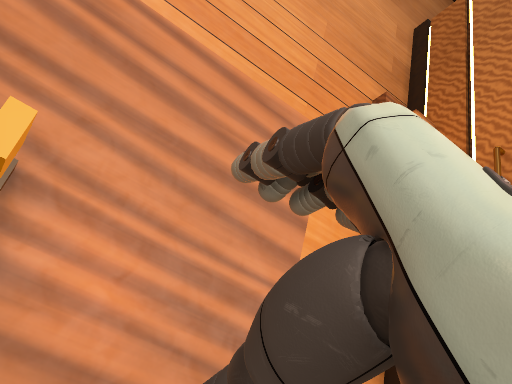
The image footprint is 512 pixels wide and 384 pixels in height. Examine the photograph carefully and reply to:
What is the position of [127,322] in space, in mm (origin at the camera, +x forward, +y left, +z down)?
(490, 130, 132)

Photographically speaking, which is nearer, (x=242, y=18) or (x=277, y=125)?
(x=277, y=125)

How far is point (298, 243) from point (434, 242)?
1.889 ft

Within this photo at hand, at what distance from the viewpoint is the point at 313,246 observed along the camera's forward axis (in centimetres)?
174.6

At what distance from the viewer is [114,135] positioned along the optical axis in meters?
0.557

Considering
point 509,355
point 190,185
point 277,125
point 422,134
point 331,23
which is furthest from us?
point 331,23

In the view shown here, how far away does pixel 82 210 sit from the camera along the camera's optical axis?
0.504 m

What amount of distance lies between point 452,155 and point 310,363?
0.056 m

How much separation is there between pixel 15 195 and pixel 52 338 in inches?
5.61

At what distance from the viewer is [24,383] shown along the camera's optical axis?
0.421 meters

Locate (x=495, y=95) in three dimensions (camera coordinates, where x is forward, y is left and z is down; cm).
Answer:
(195.2, -96.8, -39.0)

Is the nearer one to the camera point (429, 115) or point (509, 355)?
point (509, 355)

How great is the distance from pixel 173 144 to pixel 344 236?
53.25 inches

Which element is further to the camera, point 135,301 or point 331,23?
point 331,23

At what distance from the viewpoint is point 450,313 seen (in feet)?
0.253

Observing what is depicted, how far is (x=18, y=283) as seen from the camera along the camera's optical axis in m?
0.446

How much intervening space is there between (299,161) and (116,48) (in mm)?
503

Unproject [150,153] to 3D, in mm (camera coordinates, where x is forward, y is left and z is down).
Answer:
(576, 126, -46)

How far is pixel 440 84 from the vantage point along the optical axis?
7.552 ft

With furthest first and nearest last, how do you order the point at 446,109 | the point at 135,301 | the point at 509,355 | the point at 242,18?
the point at 446,109 → the point at 242,18 → the point at 135,301 → the point at 509,355

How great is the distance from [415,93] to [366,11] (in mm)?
522

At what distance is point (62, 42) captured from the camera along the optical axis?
56.2cm

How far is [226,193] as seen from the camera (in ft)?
2.030
